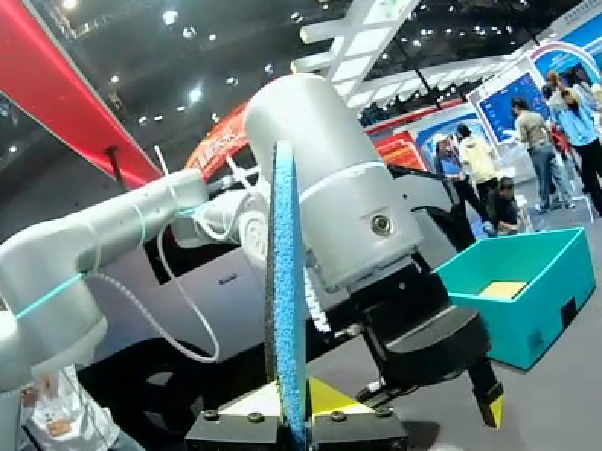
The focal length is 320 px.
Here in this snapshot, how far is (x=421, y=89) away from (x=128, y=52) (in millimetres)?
7182

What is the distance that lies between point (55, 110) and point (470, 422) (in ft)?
22.142

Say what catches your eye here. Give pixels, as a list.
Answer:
- insole [288, 355]

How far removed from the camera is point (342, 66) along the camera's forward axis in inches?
290.78

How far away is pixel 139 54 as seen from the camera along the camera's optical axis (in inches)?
194.84

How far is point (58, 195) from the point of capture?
587.9 cm

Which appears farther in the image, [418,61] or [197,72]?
[418,61]

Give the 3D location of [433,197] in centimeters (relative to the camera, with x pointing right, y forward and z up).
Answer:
(131.3, 303.3, 30.5)

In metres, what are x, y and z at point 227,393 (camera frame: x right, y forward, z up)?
(-0.639, 2.480, -1.445)

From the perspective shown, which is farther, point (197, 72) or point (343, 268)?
point (197, 72)

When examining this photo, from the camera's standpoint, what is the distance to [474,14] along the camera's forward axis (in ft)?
21.419

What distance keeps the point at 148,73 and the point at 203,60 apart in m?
1.150

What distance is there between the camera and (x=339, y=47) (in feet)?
22.564

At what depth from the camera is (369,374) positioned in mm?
720

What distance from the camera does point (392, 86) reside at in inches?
308.89

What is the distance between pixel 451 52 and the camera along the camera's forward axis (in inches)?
297.76

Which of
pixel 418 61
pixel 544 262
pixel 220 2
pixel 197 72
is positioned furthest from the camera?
pixel 418 61

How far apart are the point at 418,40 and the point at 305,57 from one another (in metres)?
3.150
